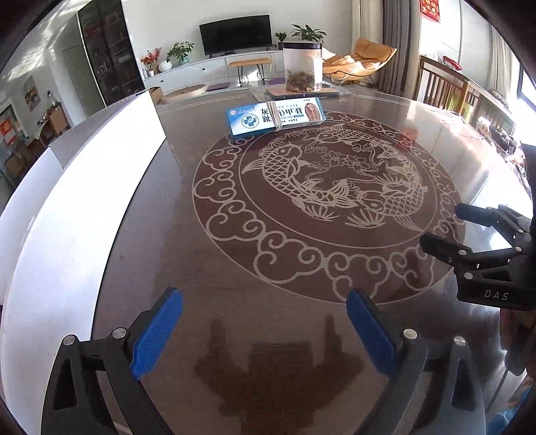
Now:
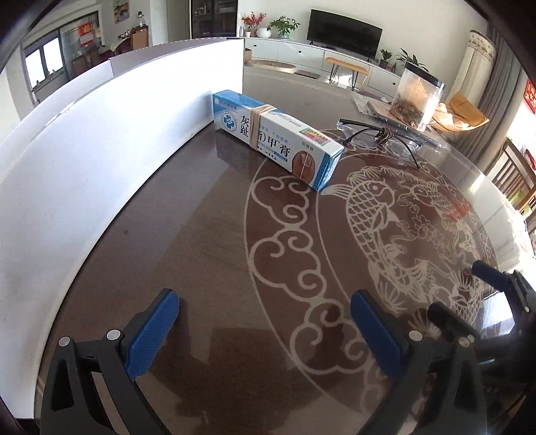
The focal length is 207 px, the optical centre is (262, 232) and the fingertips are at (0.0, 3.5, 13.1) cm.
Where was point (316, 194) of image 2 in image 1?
[238, 174]
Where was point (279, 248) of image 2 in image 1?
[224, 216]
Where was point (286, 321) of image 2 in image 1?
[246, 257]
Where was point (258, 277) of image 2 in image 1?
[216, 239]
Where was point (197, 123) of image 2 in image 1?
[141, 169]
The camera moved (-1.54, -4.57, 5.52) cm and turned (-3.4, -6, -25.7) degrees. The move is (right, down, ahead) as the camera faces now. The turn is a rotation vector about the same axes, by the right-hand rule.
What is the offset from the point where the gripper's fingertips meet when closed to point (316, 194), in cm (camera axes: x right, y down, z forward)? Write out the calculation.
In image 1: (238, 174)
Lens distortion: small
Without the rotation = (238, 174) rotated by (3.4, 6, 25.7) degrees = (290, 161)
Shift in y = 161 - 194 = -33 px
Pixels from centre = 161 - 232 = -71 px
Depth = (focal length * move down - pixels from centre * move ahead) / shift = (207 * (-4.57) - (-71) * 5.52) / (-33) = (-945.99 - (-391.92)) / (-33) = -554.07 / (-33) = 16.8 cm
Right of the camera ≈ 4.5 cm
Down from the camera ≈ -3.2 cm
Offset = (right, down, depth) - fingertips = (4.5, -3.2, 16.8) - (0.0, 3.5, 13.1) = (4.5, -6.7, 3.7) cm
Would the fingertips close on that exact spot? no
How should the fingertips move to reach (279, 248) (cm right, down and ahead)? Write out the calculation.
In image 1: (224, 216)
Lens distortion: small
Without the rotation = (224, 216) rotated by (3.4, 6, 25.7) degrees = (258, 194)
Shift in y = 194 - 248 = -54 px
Pixels from centre = 194 - 232 = -38 px
Depth = (focal length * move down - pixels from centre * move ahead) / shift = (207 * (-4.57) - (-38) * 5.52) / (-54) = (-945.99 - (-209.76)) / (-54) = -736.23 / (-54) = 13.6 cm
Right of the camera = (x - centre x) * depth / focal length = (279 - 262) * 13.6 / 207 = 1.1 cm
Down from the camera = (y - centre y) * depth / focal length = (248 - 232) * 13.6 / 207 = 1.1 cm
Offset = (right, down, depth) - fingertips = (1.1, 1.1, 13.6) - (0.0, 3.5, 13.1) = (1.1, -2.4, 0.5) cm
Would the fingertips close on that exact spot? no
